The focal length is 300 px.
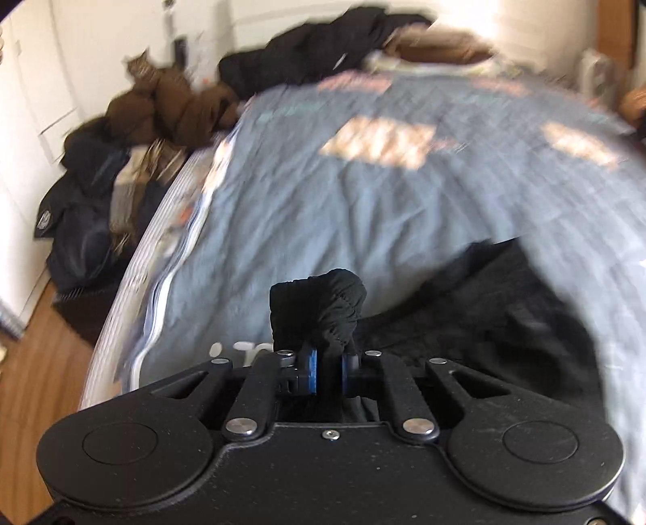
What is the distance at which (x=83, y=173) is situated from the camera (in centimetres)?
55.7

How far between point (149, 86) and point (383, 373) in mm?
932

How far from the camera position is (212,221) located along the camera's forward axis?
1.122ft

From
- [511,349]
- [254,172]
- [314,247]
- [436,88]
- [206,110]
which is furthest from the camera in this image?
[436,88]

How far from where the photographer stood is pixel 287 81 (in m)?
0.918

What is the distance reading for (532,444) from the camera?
0.152ft

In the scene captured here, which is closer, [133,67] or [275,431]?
[275,431]

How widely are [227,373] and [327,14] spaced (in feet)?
5.193

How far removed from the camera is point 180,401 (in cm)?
6.6

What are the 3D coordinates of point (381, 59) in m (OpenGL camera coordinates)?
(0.192, 0.773, -0.933)

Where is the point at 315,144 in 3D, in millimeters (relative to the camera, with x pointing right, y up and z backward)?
(-25, 199, -472)

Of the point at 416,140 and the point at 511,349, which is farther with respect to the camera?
the point at 416,140

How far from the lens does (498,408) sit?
61mm

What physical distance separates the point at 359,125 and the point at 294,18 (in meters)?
1.105

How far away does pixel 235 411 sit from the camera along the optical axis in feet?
0.215

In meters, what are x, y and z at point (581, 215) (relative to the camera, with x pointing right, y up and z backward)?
(0.348, 0.068, -0.306)

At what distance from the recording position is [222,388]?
80 mm

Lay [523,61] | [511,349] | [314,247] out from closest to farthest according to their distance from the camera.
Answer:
1. [511,349]
2. [314,247]
3. [523,61]

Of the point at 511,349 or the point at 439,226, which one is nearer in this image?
the point at 511,349

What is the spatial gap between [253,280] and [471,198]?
0.271 meters

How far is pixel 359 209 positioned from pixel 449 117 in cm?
40.3

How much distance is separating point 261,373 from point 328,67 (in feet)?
3.652

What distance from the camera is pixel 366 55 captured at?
91.3 centimetres
